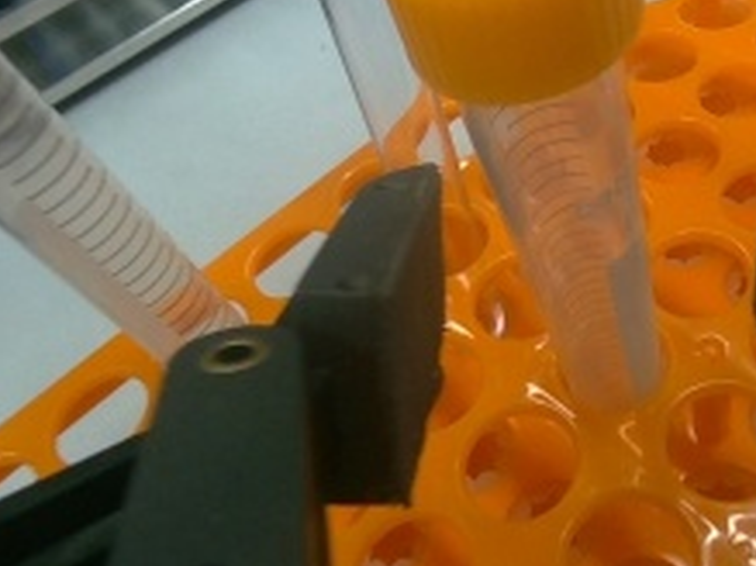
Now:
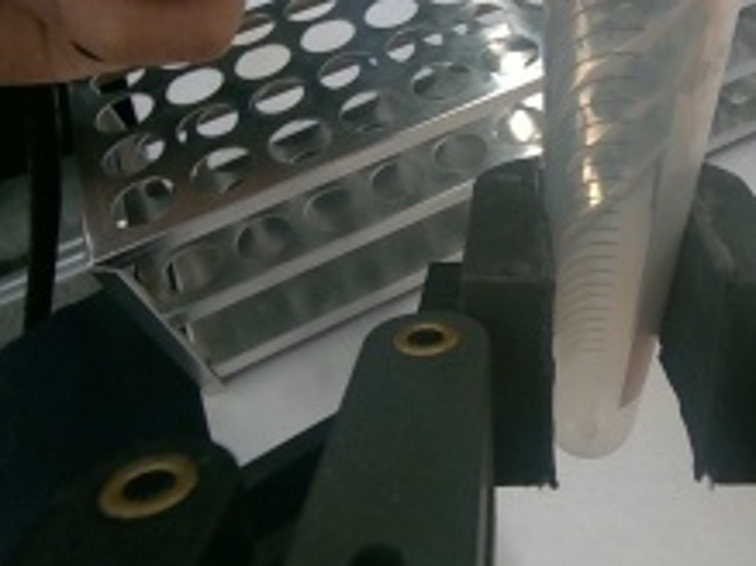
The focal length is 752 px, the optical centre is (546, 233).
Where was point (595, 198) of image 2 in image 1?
moved
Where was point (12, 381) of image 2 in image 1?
out of view
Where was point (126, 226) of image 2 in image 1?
out of view
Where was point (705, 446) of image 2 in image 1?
on the gripper
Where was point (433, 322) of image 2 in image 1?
on the gripper
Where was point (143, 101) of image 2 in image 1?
out of view
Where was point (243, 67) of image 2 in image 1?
out of view
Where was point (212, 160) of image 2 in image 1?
out of view
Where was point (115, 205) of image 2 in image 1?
out of view
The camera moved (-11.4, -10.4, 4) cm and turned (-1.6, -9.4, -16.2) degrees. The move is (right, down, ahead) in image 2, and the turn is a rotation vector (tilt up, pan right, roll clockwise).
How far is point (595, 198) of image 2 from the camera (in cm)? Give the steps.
In image 1: it moved, so can't triangulate
Depth by eye ≈ 8.0 cm
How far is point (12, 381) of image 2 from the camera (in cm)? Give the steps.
In image 1: out of view, so can't triangulate
Depth by eye ≈ 30.5 cm
